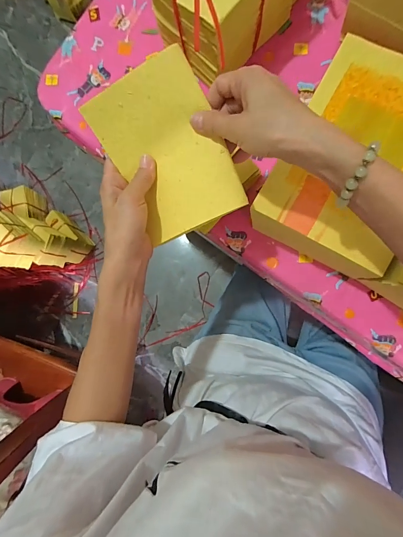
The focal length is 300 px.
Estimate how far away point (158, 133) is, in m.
0.299
